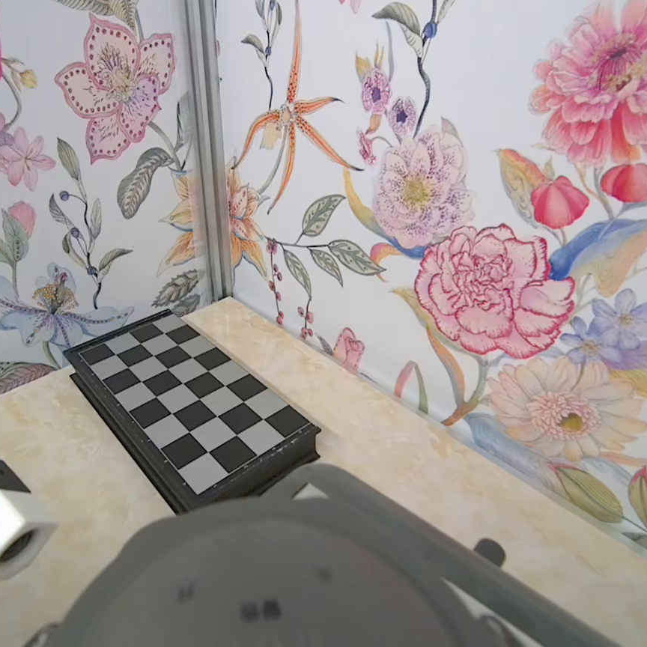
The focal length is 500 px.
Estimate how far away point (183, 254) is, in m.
0.803
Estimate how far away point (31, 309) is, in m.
0.687
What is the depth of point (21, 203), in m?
0.625
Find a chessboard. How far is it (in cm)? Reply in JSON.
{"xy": [205, 428], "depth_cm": 53.9}
